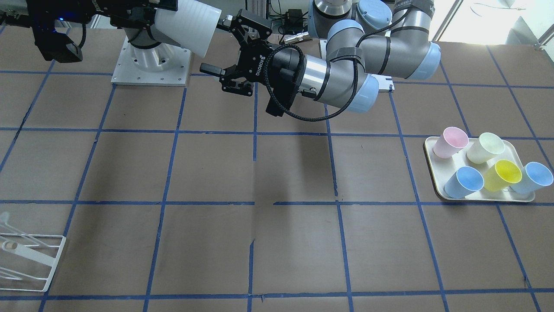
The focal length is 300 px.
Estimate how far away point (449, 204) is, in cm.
87.6
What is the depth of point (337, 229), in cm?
82.7
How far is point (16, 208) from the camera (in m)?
0.810
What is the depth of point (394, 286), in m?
0.758
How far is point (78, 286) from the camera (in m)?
0.721
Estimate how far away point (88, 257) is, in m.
0.762
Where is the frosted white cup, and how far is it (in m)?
(191, 27), 0.448 m
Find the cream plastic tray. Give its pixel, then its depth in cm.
(455, 177), 84.5 cm
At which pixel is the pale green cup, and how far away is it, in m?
(488, 145), 0.933 m
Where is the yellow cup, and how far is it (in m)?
(504, 173), 0.885 m
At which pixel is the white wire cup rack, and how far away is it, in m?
(25, 252), 0.648 m
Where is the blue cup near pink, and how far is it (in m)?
(466, 180), 0.876 m
